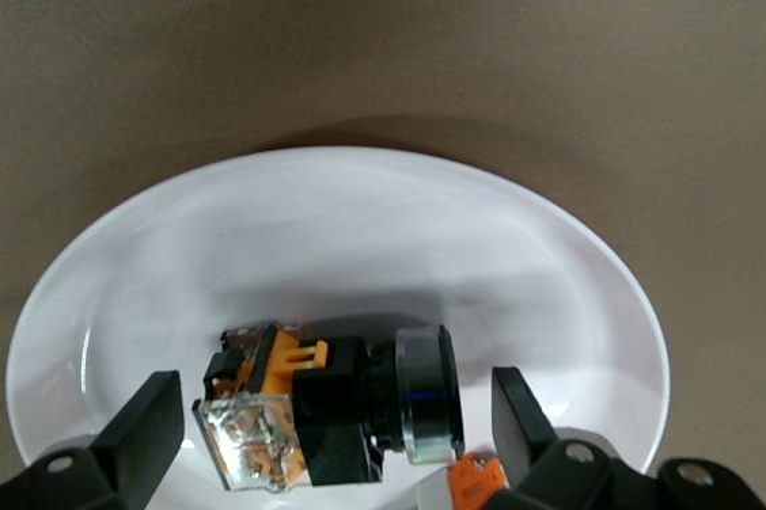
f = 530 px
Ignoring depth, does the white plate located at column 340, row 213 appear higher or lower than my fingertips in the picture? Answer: Higher.
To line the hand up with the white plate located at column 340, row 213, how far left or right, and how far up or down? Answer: Right by 0.3 centimeters / up by 5.6 centimeters.
